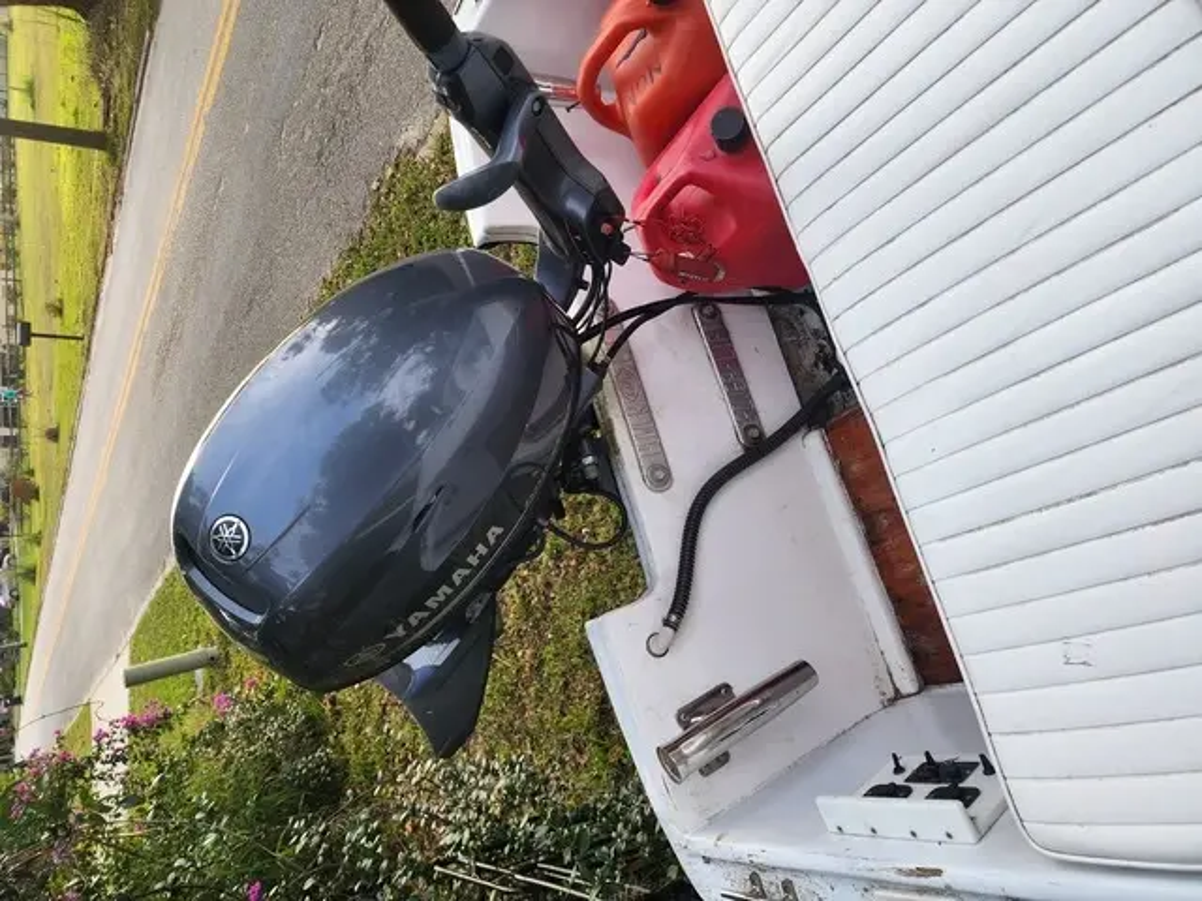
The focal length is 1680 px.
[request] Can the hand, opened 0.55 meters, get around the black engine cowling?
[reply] yes
